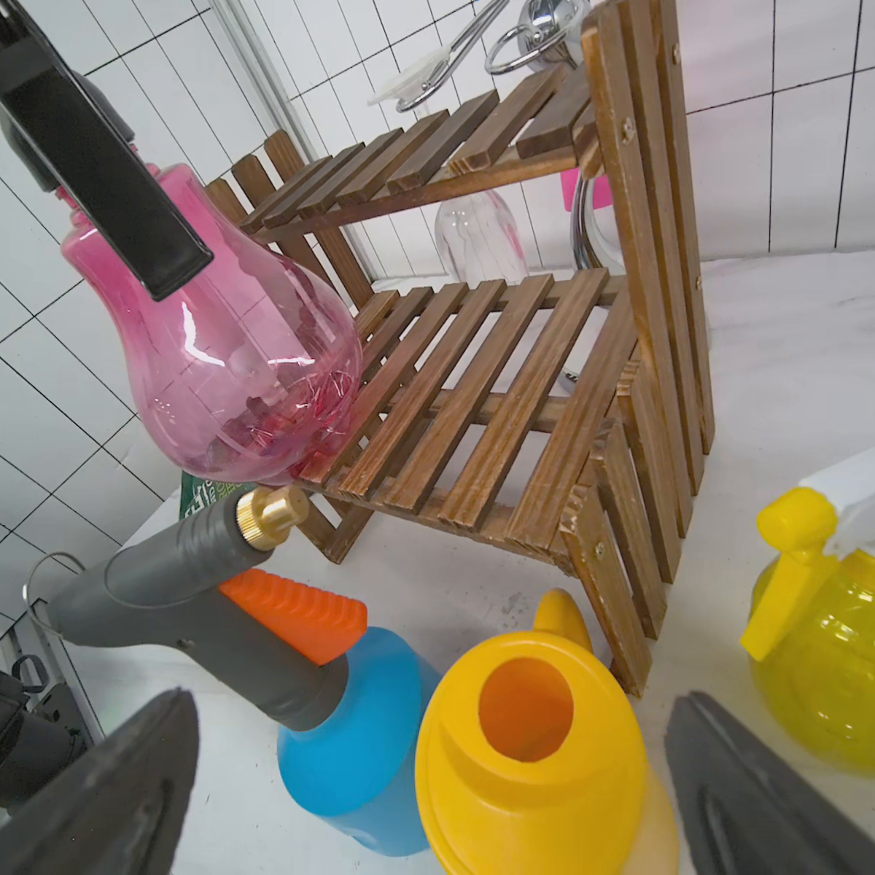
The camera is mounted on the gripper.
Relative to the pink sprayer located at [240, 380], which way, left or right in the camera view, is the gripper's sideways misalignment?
right
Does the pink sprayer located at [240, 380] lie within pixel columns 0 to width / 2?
yes
